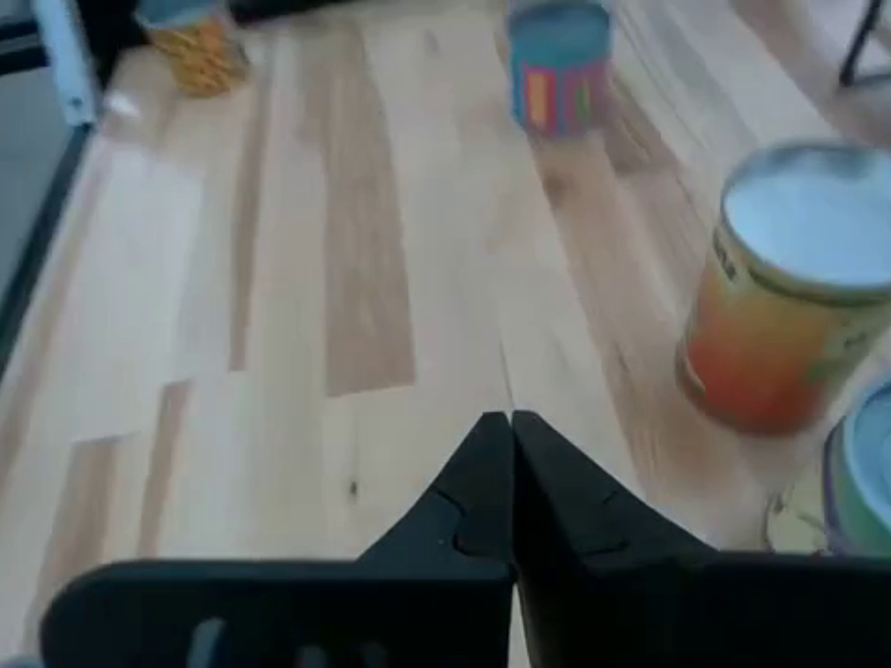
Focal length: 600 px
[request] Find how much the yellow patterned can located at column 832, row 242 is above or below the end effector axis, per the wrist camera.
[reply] Should be 1.8 cm up.
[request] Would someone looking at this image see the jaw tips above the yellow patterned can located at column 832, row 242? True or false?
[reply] False.
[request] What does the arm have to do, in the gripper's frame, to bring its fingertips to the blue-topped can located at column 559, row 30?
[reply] It's 5.7 cm right, 10.2 cm up and 30.4 cm forward.
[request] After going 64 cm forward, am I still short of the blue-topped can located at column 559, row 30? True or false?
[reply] false
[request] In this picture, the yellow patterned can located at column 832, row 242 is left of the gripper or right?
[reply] Right, I think.
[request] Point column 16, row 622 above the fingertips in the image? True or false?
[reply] False.
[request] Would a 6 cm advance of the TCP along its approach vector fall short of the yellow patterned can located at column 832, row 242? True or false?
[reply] true
